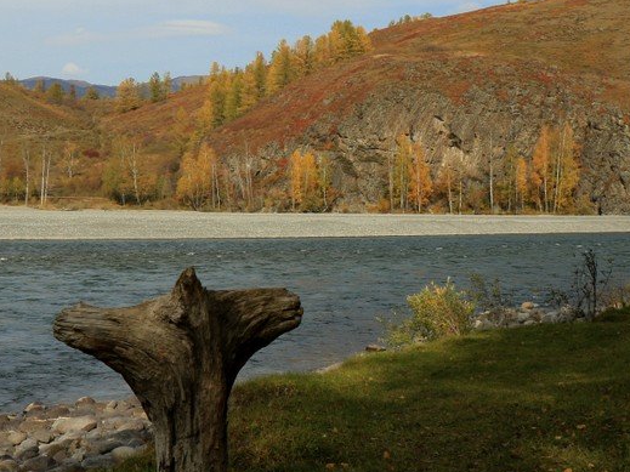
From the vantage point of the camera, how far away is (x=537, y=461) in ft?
31.6

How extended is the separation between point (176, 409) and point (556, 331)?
41.9ft

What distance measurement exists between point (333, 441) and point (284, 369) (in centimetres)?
1041

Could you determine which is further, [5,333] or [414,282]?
[414,282]

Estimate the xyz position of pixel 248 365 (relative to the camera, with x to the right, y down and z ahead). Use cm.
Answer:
(-171, 330, 2149)

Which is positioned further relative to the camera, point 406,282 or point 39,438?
point 406,282

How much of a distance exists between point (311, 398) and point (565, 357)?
552 cm

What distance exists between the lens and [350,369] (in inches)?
626

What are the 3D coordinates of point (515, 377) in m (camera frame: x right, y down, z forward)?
(3.45, 2.41, 14.22)

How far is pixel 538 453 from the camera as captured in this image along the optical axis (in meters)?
9.91

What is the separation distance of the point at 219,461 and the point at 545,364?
8938 mm

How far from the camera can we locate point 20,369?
22113 mm

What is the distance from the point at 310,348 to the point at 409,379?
9134 mm

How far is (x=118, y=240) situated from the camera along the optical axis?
7168 cm

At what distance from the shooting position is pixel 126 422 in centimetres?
1554

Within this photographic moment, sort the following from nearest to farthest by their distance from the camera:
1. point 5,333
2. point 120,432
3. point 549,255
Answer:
1. point 120,432
2. point 5,333
3. point 549,255

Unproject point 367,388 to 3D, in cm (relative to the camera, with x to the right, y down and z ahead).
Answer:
(89, 254, 1397)

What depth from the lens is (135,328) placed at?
7.50 metres

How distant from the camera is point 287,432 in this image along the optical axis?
10673mm

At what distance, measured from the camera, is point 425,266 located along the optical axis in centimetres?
4925

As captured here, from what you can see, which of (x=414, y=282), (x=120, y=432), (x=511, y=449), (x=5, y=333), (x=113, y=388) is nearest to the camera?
(x=511, y=449)

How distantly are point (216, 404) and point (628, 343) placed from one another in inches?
435

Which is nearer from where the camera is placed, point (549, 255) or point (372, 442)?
point (372, 442)
